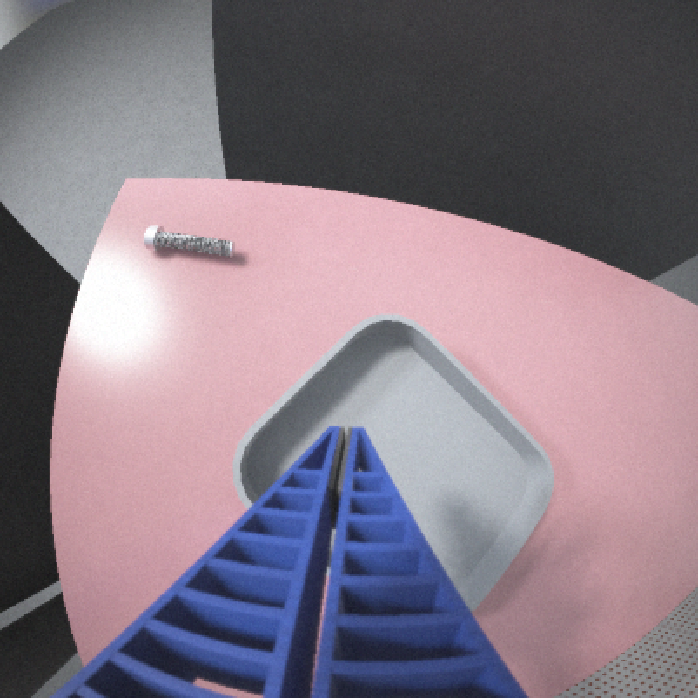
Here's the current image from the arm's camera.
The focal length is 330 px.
Prompt: Distance the end effector must still advance to draw even with the tray @ [420, 441]? Answer in centimetres.
Response: 9.9

Prompt: Tell me the up/down offset of the point at [279, 329] relative to the end effector's line of sight in the wrist image. Answer in centimetres.
Response: up by 1.5

Prompt: Lateral shift needed to align the end effector with the tray @ [420, 441]? Answer in centimetres.
Response: right by 3.9

Prompt: Hey, is the hand aimed at the point at [505, 338] to within about 5 centimeters? Return a boolean.
Response: false

Prompt: Would a 9 centimeters advance of the TCP along its approach vector fall short of the bolt @ [187, 242]? Return a boolean.
Response: true

Prompt: How far is the point at [279, 329] in front of your fingers, counting only the gripper's forward direction? Answer in centimetres.
Response: 11.8

